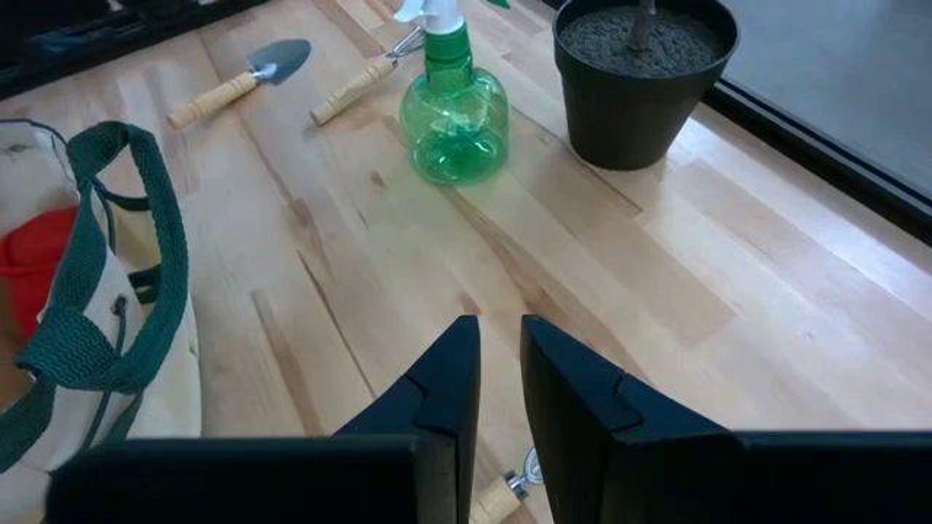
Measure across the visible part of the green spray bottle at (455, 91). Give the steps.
Actual size ≈ 7.5 cm
Edges: (404, 94), (503, 90)
Size in the image = √((503 - 404)² + (94 - 90)²) = 99 px
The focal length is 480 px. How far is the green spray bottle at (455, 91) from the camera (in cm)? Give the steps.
Depth = focal length × actual size / size in the image = 480 × 7.5 / 99 = 36.4 cm
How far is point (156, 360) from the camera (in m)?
0.178
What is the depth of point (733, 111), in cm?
39.2
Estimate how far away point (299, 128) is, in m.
0.443
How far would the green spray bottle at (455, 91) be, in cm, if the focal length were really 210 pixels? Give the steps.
Depth = focal length × actual size / size in the image = 210 × 7.5 / 99 = 15.9 cm
